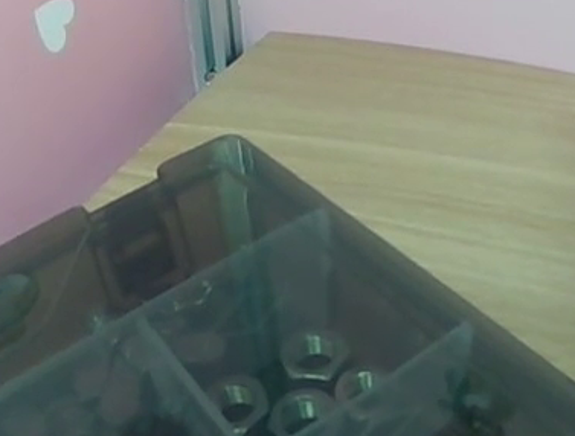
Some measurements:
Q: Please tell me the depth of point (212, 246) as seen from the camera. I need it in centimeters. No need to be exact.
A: 20 centimeters
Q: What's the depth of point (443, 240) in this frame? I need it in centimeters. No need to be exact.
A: 29 centimeters
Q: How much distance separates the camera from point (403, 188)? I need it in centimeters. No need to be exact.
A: 32 centimeters
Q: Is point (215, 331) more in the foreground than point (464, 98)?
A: yes
